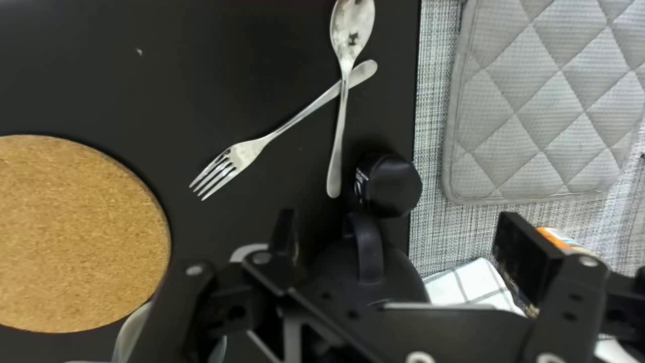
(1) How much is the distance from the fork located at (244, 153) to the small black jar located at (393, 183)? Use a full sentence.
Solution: The fork located at (244, 153) and the small black jar located at (393, 183) are 13.1 centimetres apart.
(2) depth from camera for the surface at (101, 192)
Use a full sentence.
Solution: The depth at the surface at (101, 192) is 30.6 centimetres.
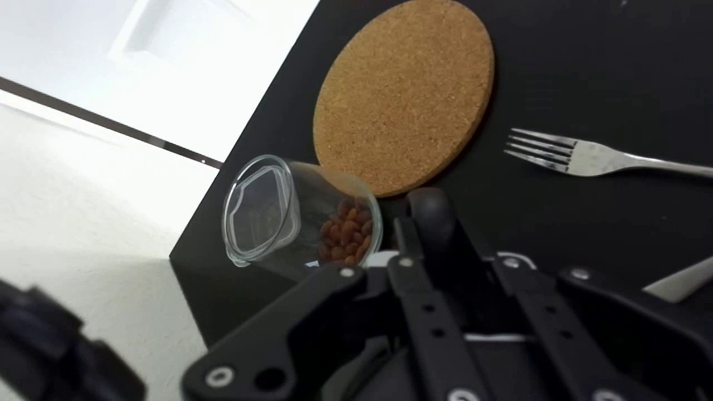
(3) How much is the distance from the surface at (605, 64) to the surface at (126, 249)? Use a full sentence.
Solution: The surface at (605, 64) and the surface at (126, 249) are 55.3 centimetres apart.
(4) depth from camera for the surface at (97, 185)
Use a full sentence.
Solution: The depth at the surface at (97, 185) is 62.4 centimetres.
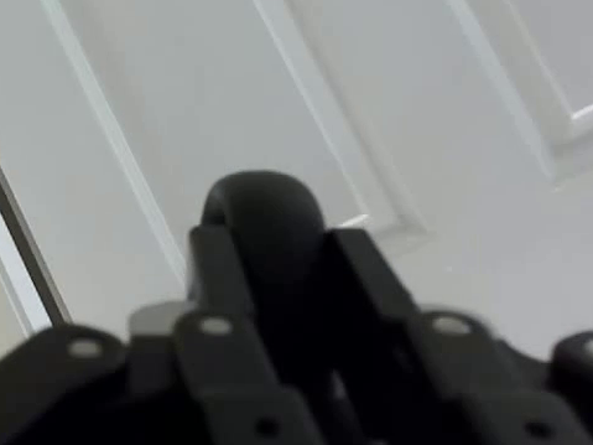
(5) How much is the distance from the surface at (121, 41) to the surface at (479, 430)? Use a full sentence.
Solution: The surface at (121, 41) and the surface at (479, 430) are 79.7 centimetres apart.
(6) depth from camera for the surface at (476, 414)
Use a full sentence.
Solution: The depth at the surface at (476, 414) is 10.6 centimetres.
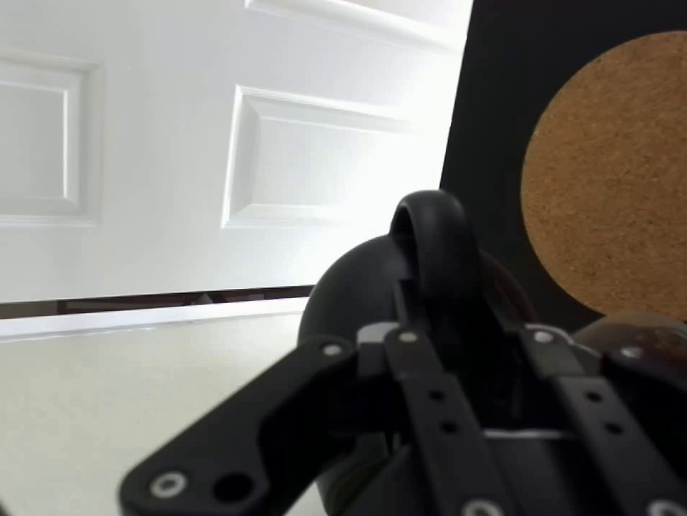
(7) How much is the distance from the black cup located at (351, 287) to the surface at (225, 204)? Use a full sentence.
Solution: The black cup located at (351, 287) and the surface at (225, 204) are 70.8 centimetres apart.
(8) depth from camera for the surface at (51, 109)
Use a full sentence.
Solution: The depth at the surface at (51, 109) is 69.0 centimetres.
